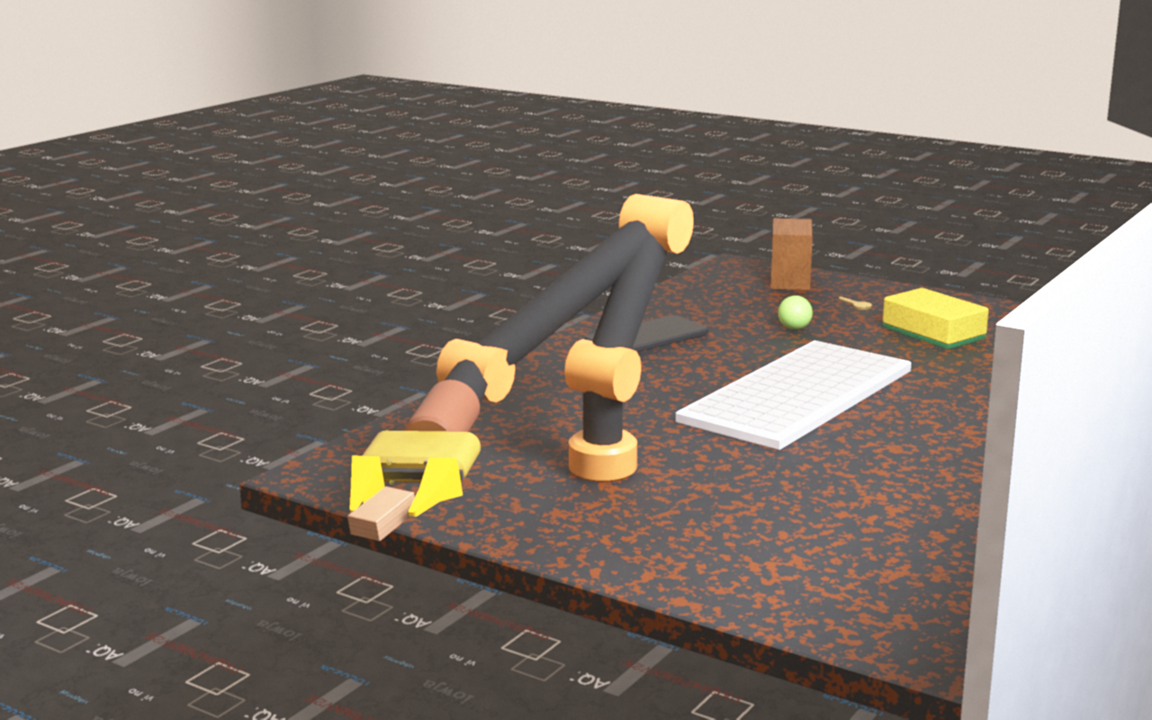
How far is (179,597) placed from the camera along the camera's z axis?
108.18 inches

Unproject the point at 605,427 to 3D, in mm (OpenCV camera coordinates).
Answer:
(29, 66, 1553)

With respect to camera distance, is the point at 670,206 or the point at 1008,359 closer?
the point at 1008,359

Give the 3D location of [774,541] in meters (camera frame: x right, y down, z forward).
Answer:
(0.181, 0.165, 1.435)

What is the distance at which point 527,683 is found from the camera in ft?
8.114

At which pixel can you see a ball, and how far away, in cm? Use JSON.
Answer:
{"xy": [795, 312], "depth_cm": 198.7}

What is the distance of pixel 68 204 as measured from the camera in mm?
5460

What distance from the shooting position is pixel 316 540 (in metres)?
2.958

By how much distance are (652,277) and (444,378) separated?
231mm

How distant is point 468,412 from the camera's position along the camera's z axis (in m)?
1.436

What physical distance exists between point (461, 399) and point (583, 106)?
5.885 metres

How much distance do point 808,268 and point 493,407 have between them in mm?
606

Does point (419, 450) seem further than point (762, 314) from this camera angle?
No

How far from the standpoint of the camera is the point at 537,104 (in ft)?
23.768

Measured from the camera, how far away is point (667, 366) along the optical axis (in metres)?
1.882

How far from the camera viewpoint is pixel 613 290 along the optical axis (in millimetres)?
1563

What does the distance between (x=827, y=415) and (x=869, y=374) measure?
0.402 ft

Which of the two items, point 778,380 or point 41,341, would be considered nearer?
point 778,380
